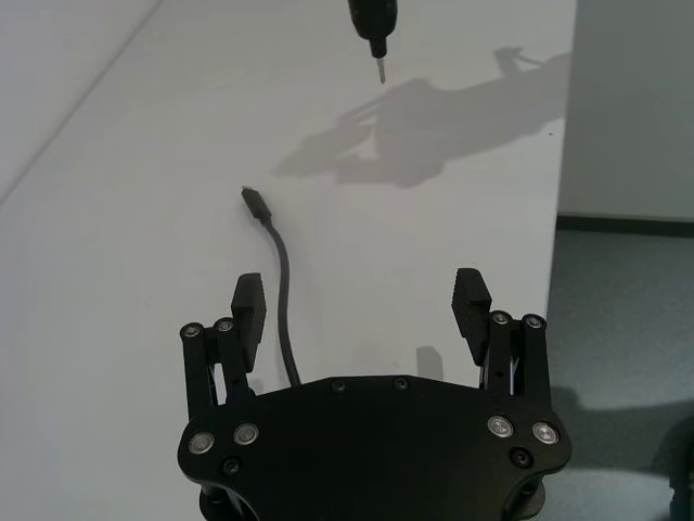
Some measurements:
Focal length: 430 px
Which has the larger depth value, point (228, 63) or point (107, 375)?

point (228, 63)

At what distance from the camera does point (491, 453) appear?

about 3.7 inches

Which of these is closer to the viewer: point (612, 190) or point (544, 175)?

point (544, 175)

